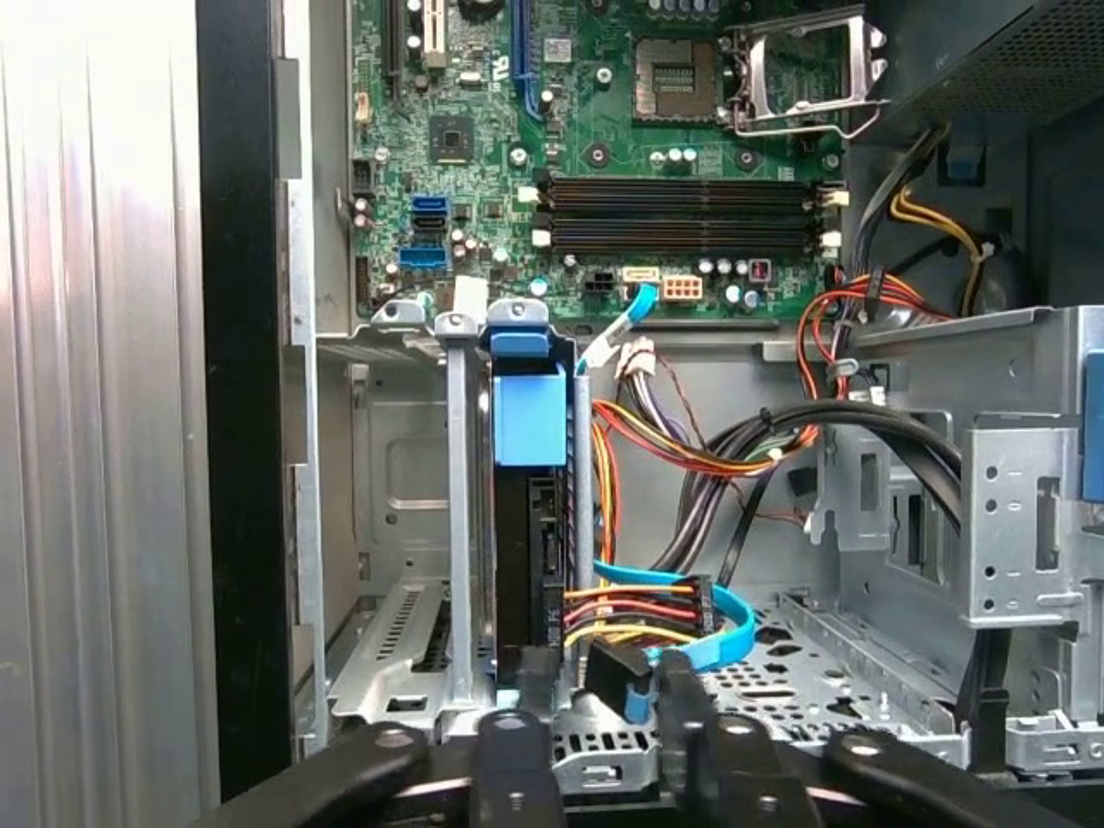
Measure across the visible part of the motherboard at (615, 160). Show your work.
Actual span ≈ 24.2 cm
Edges: (352, 160), (840, 160)
Apparent span = 840 − 352 = 488 px
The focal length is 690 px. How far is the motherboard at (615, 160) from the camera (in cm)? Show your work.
Depth = focal length × actual span ÷ apparent span = 690 × 24.2 ÷ 488 = 34.2 cm
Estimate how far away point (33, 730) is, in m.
0.351
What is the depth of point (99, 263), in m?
0.344
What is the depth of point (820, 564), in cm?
36.9
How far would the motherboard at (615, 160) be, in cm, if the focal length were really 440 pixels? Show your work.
Depth = focal length × actual span ÷ apparent span = 440 × 24.2 ÷ 488 = 21.8 cm
